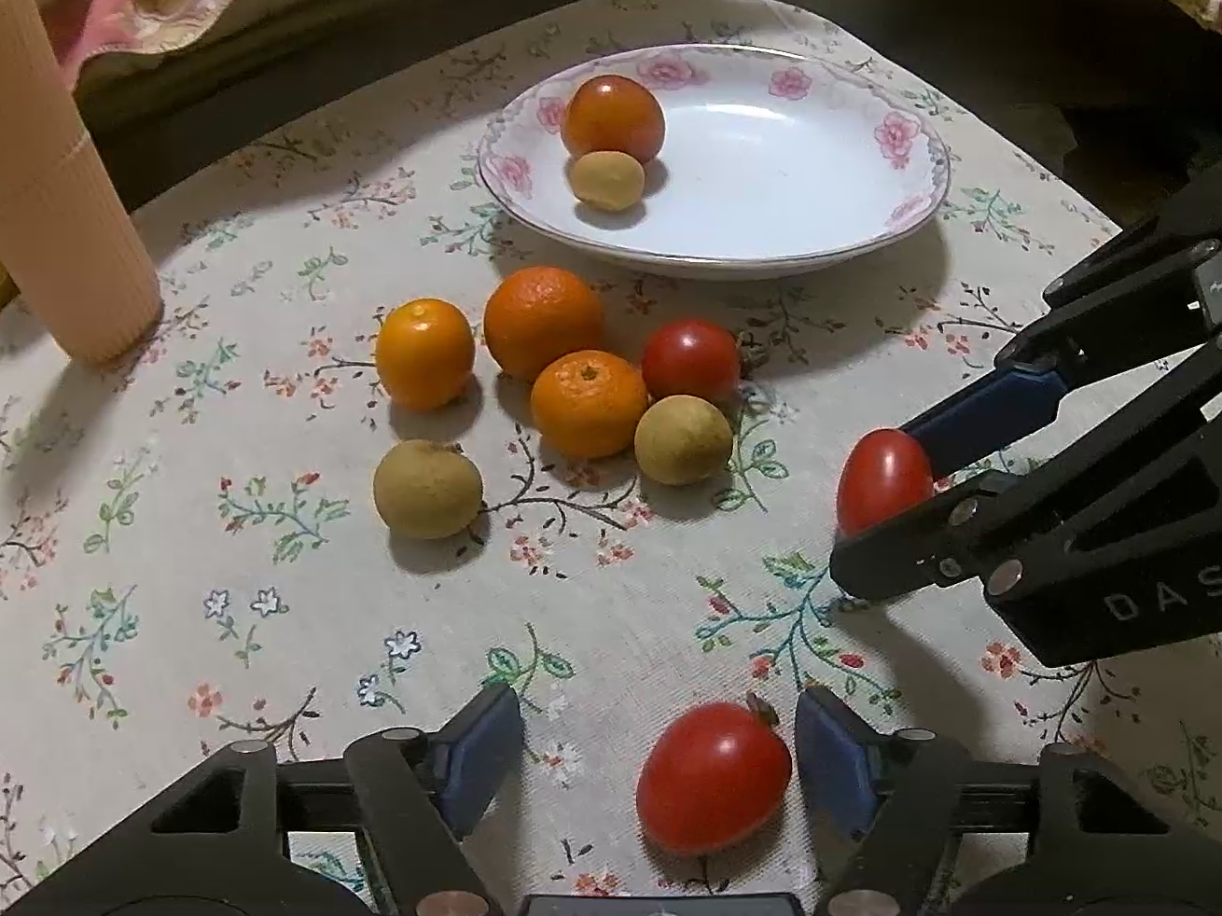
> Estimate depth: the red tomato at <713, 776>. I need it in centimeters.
13.4 cm
